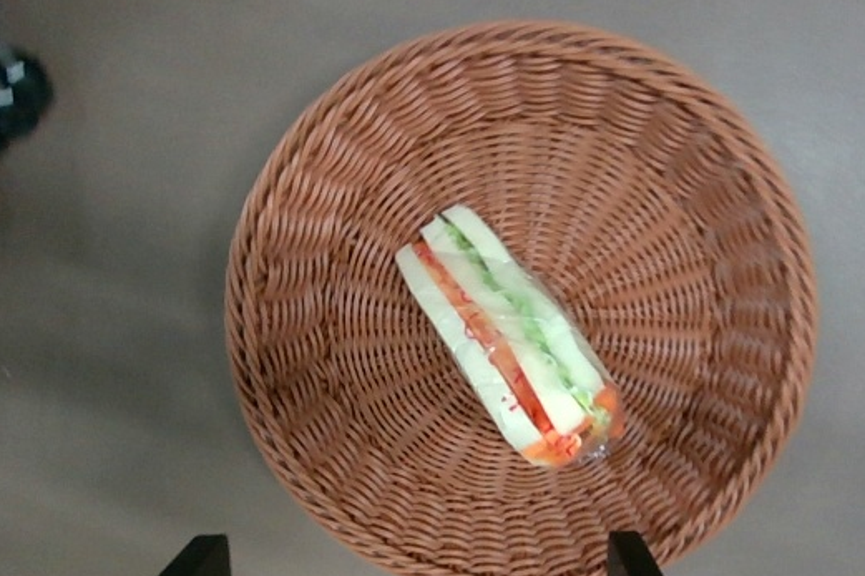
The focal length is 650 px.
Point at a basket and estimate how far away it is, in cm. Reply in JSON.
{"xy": [331, 419], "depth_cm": 36.3}
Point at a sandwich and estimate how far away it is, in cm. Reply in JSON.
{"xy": [513, 349], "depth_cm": 26.7}
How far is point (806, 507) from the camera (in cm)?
39.3
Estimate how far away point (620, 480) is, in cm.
37.4
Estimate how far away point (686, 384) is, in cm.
36.4
